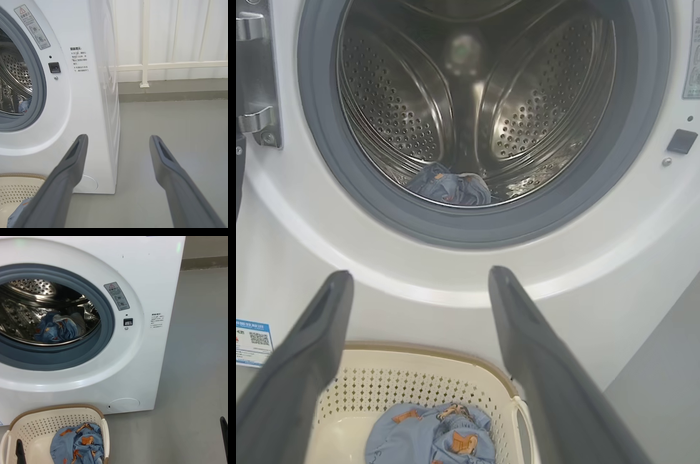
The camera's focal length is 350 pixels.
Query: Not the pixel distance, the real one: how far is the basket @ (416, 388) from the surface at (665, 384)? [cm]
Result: 47.5 cm
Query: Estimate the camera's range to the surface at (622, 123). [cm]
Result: 33.5 cm
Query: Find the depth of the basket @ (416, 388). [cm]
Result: 50.2 cm
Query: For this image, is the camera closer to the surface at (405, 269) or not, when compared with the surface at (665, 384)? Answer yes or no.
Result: Yes
